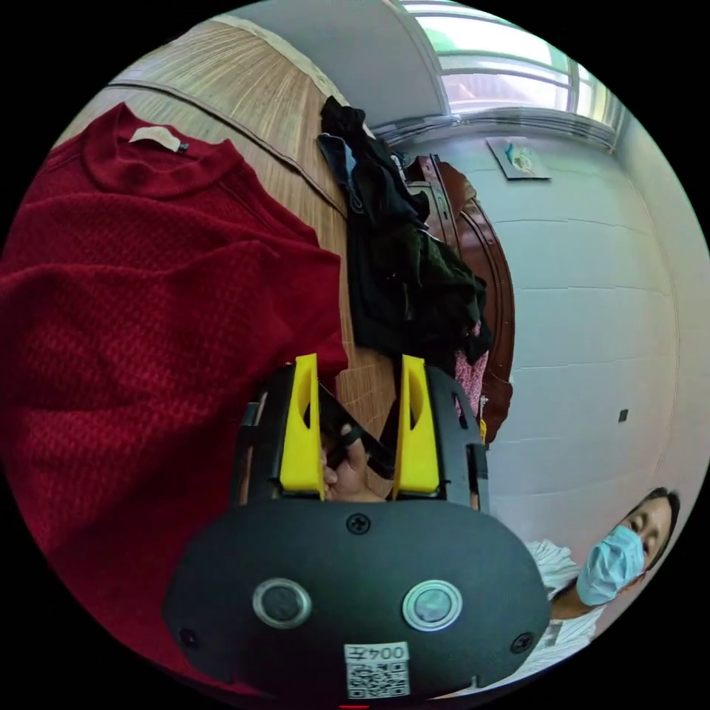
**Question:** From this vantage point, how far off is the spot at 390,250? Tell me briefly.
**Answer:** 50.1 centimetres from the camera.

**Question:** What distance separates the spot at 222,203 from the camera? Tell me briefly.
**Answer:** Maybe 15.8 centimetres.

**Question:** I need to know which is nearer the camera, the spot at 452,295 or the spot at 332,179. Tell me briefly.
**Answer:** Going with the spot at 332,179.

